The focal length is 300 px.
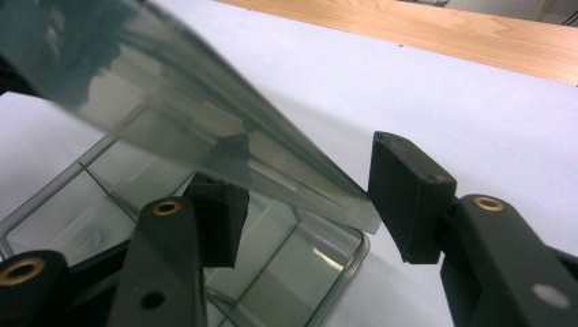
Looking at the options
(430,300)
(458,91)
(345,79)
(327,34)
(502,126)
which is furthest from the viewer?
(327,34)

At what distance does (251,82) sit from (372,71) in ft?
0.366

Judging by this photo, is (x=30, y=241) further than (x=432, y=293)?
Yes

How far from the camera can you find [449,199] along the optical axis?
0.074m

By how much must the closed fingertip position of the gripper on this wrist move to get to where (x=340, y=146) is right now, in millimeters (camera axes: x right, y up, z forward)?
(29, 19, 105)

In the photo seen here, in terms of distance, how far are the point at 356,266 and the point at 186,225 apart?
12.7cm

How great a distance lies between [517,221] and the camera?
65mm

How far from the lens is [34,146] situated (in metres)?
0.303

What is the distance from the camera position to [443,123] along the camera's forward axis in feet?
0.682

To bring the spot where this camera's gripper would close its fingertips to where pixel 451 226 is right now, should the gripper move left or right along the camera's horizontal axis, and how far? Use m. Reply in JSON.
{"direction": "right", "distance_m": 0.031}

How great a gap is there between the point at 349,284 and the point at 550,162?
0.140 meters

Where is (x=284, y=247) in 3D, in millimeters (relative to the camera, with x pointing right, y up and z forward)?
(-3, -51, 181)

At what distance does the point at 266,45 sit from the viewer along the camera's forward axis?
0.313m

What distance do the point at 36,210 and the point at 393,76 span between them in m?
0.283

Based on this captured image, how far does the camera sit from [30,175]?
0.910ft

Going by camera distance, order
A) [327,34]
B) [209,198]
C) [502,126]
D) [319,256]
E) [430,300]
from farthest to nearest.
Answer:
[327,34] > [502,126] > [319,256] > [430,300] > [209,198]

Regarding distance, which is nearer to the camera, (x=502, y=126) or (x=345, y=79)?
(x=502, y=126)

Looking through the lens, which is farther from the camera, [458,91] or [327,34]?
[327,34]

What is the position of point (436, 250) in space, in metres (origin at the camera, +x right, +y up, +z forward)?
(0.039, -0.023, 0.078)

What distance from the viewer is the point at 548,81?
0.684 feet

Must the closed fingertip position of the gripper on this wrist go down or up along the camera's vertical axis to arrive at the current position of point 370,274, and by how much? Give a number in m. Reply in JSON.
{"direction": "down", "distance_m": 0.055}

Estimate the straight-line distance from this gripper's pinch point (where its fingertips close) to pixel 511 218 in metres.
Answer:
0.063

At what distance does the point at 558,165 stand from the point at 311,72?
189mm

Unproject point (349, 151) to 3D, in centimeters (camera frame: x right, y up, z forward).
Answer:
(4.4, 0.8, 21.2)

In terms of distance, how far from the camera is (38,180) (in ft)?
0.887

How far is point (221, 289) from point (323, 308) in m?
0.060

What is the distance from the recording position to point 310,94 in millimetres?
256
